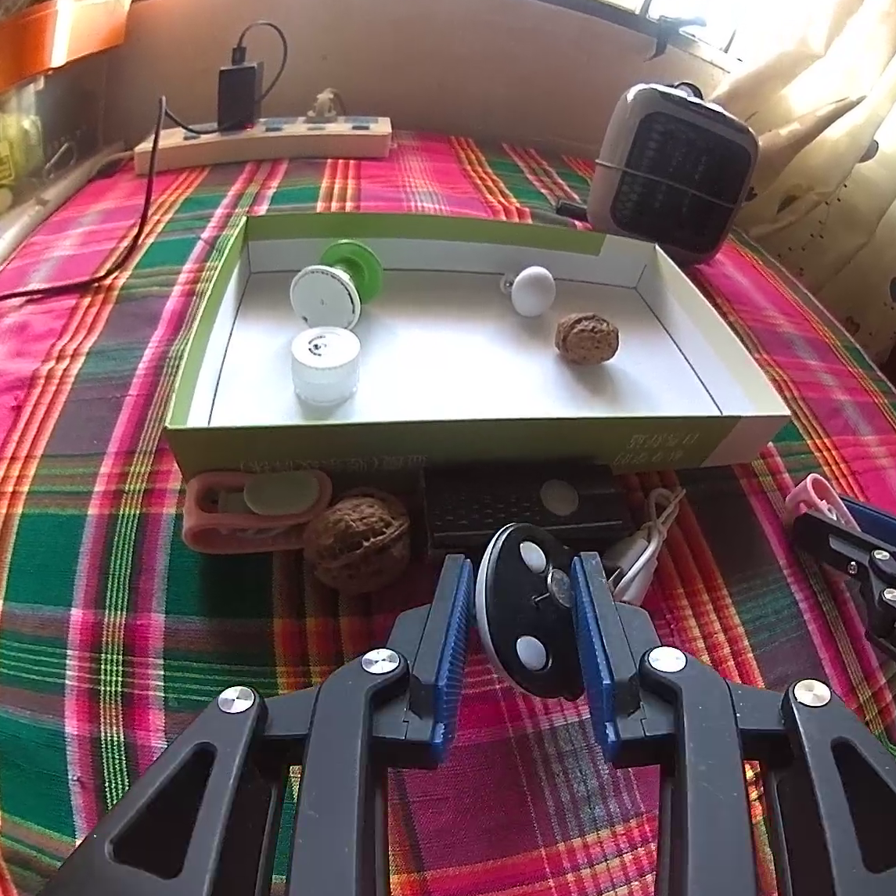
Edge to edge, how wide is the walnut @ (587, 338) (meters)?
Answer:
Something like 0.030 m.
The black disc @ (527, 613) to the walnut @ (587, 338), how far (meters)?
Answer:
Roughly 0.137 m in a straight line.
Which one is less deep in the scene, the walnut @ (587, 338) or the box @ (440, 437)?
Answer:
The box, it seems.
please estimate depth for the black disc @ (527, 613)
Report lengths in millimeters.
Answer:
I'd say 106 mm.
